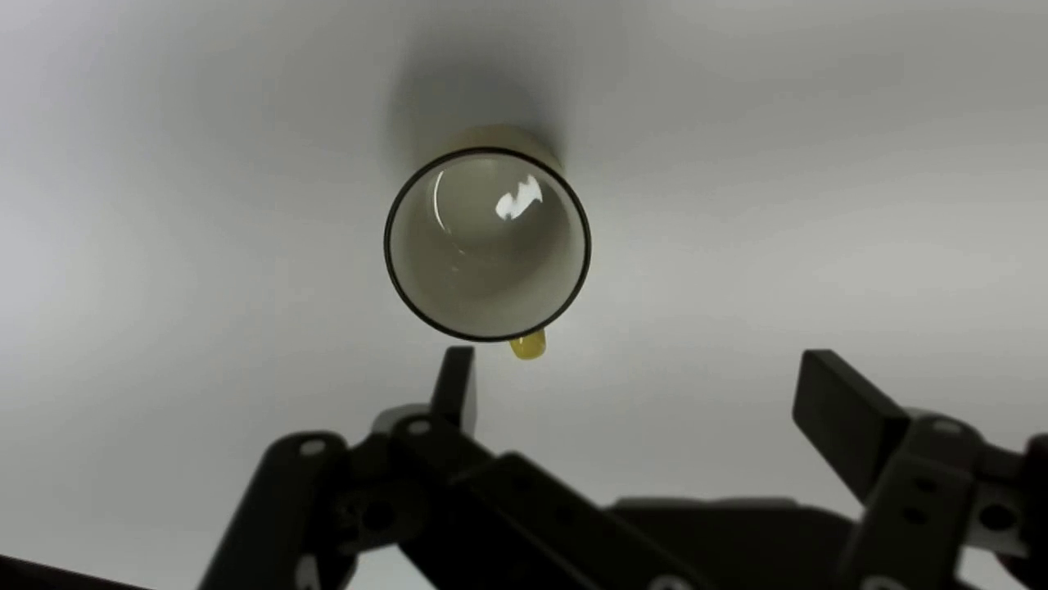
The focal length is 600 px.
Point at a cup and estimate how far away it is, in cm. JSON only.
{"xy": [485, 242], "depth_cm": 35.3}
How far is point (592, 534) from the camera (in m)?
0.080
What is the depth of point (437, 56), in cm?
31.2
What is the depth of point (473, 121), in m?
0.328
